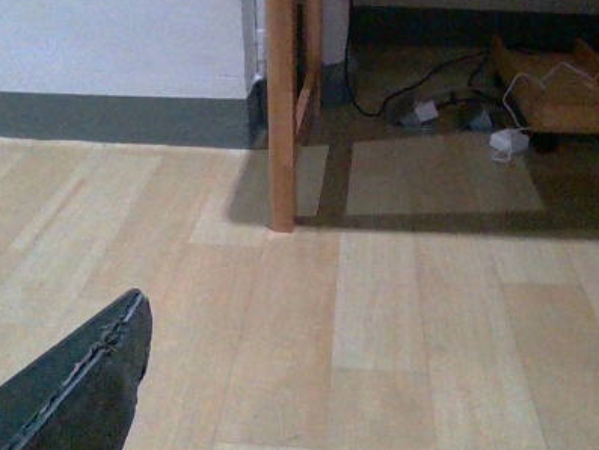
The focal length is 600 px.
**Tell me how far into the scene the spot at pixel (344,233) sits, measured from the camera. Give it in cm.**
101.7 cm

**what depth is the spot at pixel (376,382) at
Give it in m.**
0.758 m

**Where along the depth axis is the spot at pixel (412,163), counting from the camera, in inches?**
47.5 in

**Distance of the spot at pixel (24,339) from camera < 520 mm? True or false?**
False

